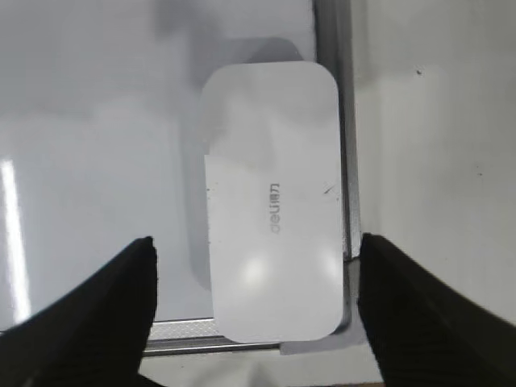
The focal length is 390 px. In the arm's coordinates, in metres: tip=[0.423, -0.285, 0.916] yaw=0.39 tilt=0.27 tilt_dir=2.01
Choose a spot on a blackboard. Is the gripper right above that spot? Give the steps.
Blackboard: at (97, 161)
Spot straight below the gripper: (255, 216)
Gap right in the picture: about -0.082 m
Gap up in the picture: about 0.021 m
Picture right, in the arm's axes = (cos(yaw), sin(yaw)) = (cos(0.39), sin(0.39)) = (0.925, 0.380)
Picture up, in the arm's axes = (-sin(yaw), cos(yaw)) = (-0.380, 0.925)
Move = gap right * picture right + gap up * picture up = -0.082 * (0.925, 0.380) + 0.021 * (-0.380, 0.925) = (-0.084, -0.012) m
Target = tip + move = (0.423, -0.285) + (-0.084, -0.012) = (0.339, -0.297) m
Length of the move = sqrt((-0.084)^2 + (-0.012)^2) = 0.085 m
Lined up (within 0.02 m)? 0.085 >= 0.02, so no
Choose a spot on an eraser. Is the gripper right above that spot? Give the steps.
Eraser: at (273, 202)
Spot straight below the gripper: (255, 216)
Gap right in the picture: about 0.008 m
Gap up in the picture: about 0.006 m
Picture right, in the arm's axes = (cos(yaw), sin(yaw)) = (cos(0.39), sin(0.39)) = (0.925, 0.380)
Picture up, in the arm's axes = (-sin(yaw), cos(yaw)) = (-0.380, 0.925)
Move = gap right * picture right + gap up * picture up = 0.008 * (0.925, 0.380) + 0.006 * (-0.380, 0.925) = (0.005, 0.009) m
Target = tip + move = (0.423, -0.285) + (0.005, 0.009) = (0.428, -0.276) m
Length of the move = sqrt(0.005^2 + 0.009^2) = 0.010 m
Lined up (within 0.02 m)? 0.010 < 0.02, so yes
